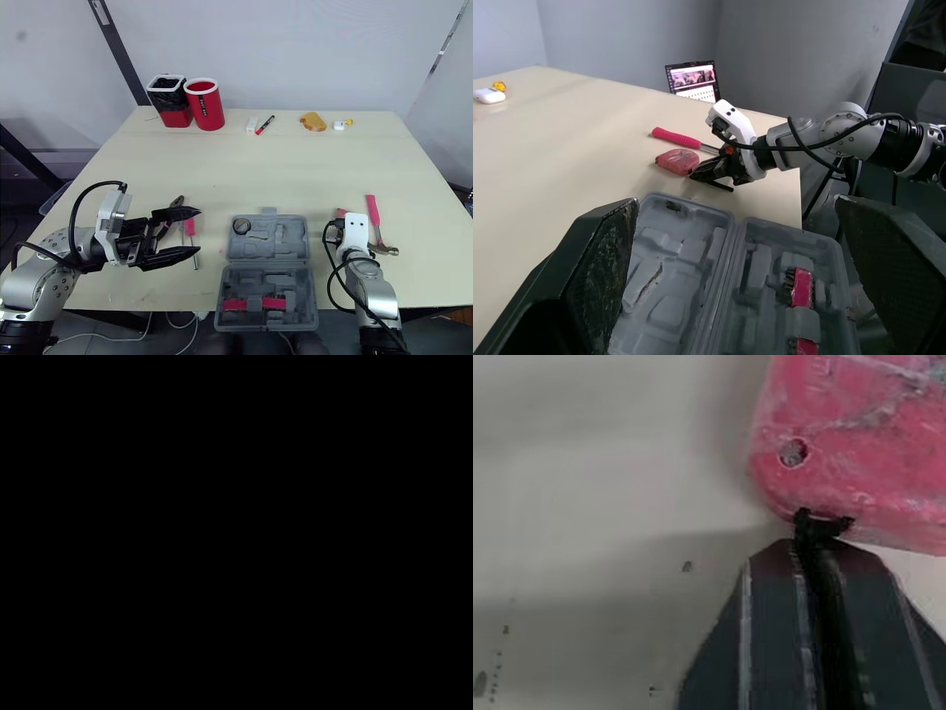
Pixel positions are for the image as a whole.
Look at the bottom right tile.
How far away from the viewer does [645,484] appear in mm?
111

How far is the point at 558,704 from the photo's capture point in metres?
0.097

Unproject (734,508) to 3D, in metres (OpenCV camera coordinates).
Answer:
(0.005, -0.004, 0.107)

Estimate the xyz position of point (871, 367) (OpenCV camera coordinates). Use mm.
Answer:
(26, -27, 93)

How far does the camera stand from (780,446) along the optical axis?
91mm

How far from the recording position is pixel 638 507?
10.9 cm

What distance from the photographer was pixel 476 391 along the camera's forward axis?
0.401ft

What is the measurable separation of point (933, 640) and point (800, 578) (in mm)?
21

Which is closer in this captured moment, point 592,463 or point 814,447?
point 814,447

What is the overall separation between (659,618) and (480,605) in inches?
1.26

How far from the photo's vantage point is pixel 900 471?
8.8 centimetres

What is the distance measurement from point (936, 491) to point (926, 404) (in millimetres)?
14

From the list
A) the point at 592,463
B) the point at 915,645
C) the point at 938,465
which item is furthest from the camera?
the point at 592,463

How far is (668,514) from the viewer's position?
10.8cm

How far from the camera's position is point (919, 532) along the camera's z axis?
0.302 feet

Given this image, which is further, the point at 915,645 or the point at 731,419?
the point at 731,419
